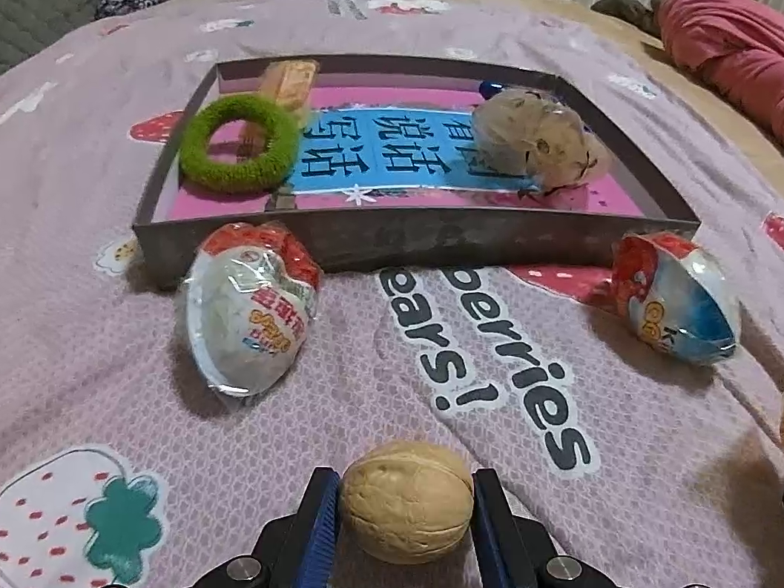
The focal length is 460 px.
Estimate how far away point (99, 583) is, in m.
0.106
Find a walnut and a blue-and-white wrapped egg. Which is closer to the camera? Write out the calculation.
Walnut: at (407, 500), depth: about 10.1 cm
Blue-and-white wrapped egg: at (676, 300), depth: about 16.2 cm
Depths: 10.1 < 16.2
Answer: walnut
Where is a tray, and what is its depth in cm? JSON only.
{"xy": [416, 236], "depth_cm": 20.2}
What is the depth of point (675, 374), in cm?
17.8
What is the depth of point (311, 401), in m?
0.161
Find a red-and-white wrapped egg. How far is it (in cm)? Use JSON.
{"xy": [246, 311], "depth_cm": 13.9}
